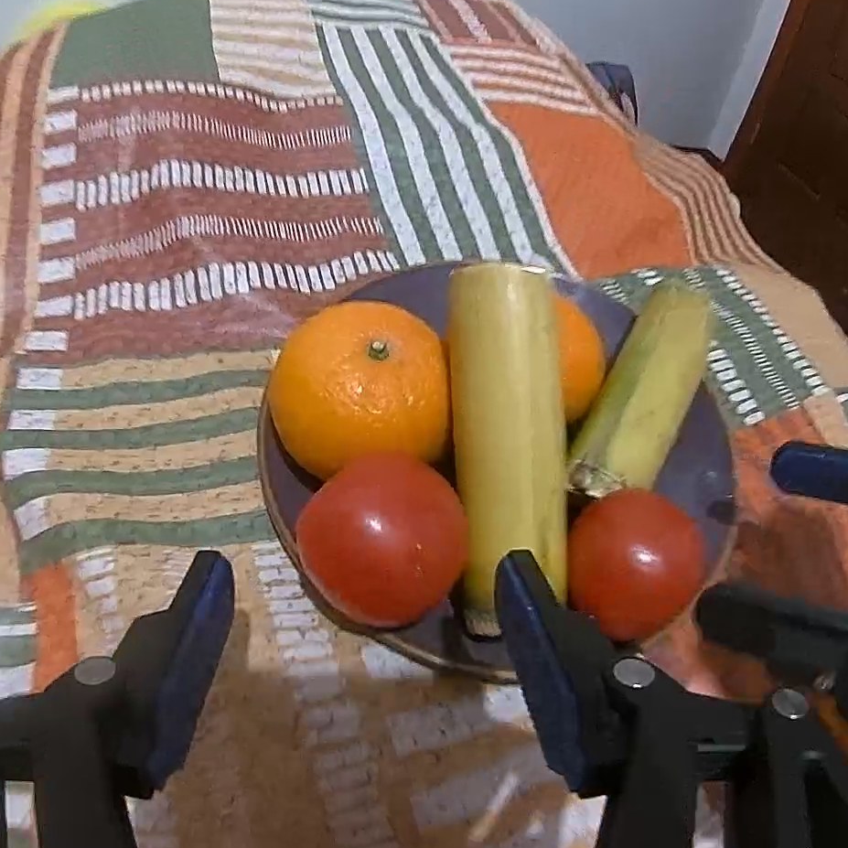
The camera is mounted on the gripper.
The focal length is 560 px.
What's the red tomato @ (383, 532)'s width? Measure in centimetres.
4.5 cm.
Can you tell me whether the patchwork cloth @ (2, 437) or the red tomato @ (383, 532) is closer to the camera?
The red tomato.
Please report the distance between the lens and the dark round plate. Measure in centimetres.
19.7 cm.
